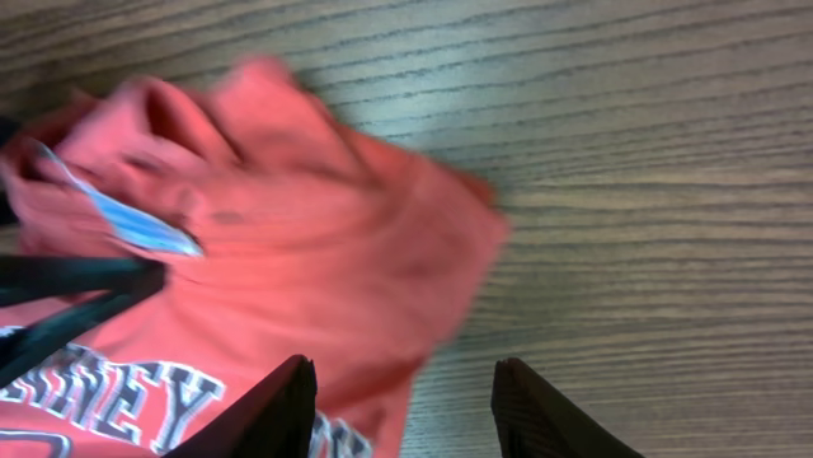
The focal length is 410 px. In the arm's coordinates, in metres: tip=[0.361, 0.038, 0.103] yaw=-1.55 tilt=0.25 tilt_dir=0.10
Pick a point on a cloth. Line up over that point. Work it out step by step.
Cloth: at (348, 234)
Spot straight below the gripper: (408, 259)
Offset right in the image ≈ -0.029 m
Offset up in the image ≈ 0.012 m
Image right, in the arm's axes = (cos(yaw), sin(yaw)) = (cos(-1.55), sin(-1.55)) = (0.021, -1.000)
Image up, in the arm's axes = (-sin(yaw), cos(yaw)) = (1.000, 0.021)
Move = offset right * image right + offset up * image up = -0.029 * (0.021, -1.000) + 0.012 * (1.000, 0.021) = (0.011, 0.029) m
Goal = tip + move = (0.361, 0.038) + (0.011, 0.029) = (0.372, 0.067) m
Distance to move = sqrt(0.011^2 + 0.029^2) = 0.031 m
Lined up before the move (within 0.02 m)? 0.031 >= 0.02, so no
